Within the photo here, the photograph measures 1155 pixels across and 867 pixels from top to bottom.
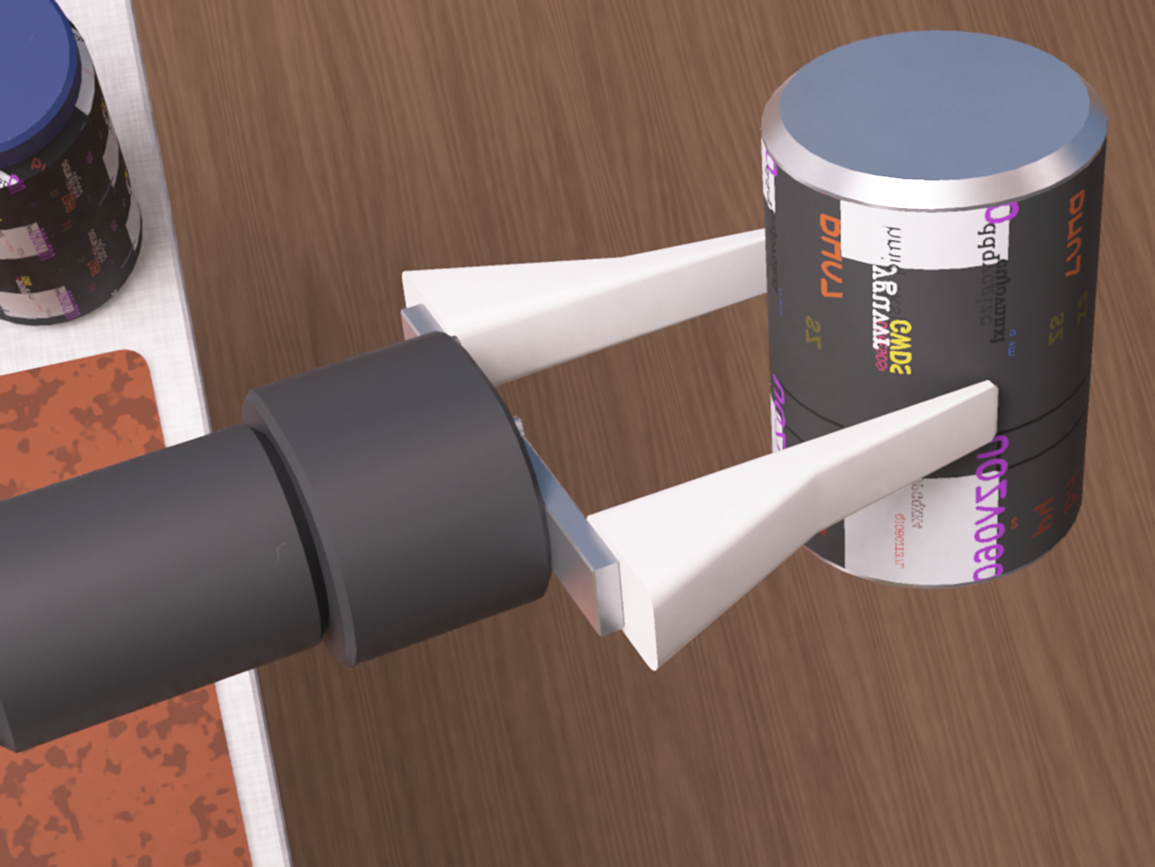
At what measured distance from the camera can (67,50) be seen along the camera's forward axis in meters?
0.74

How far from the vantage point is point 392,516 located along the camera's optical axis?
44.9cm

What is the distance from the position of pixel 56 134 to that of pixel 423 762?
976 millimetres

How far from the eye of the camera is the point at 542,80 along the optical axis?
1838 millimetres

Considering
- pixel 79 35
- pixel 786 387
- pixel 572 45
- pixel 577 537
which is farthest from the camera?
pixel 572 45

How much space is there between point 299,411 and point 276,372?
4.253 feet

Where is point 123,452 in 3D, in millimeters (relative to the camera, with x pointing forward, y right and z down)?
(851, -170, 7)

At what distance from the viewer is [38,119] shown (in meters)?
0.73

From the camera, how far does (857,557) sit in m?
0.52

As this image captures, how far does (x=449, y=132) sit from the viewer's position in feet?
5.97

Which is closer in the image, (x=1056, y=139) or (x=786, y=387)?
(x=1056, y=139)

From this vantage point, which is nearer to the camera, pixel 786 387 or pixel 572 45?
pixel 786 387

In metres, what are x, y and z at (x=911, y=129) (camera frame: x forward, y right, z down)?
(0.479, 0.070, -0.064)

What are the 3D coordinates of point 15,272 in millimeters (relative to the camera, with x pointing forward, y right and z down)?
(811, -201, -58)

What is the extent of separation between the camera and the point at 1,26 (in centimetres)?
74.2

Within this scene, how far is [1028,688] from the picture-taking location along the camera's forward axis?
169.9 centimetres

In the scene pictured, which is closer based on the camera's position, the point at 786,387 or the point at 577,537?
the point at 577,537

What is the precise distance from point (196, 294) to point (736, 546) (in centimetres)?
136.0

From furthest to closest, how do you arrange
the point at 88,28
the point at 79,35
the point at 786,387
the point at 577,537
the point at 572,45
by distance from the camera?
the point at 572,45 > the point at 88,28 > the point at 79,35 > the point at 786,387 > the point at 577,537

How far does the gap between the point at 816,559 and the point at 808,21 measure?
0.46m

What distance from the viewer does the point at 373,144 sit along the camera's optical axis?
1.81 metres

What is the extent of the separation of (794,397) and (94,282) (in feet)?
1.33

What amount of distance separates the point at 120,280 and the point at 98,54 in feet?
0.34
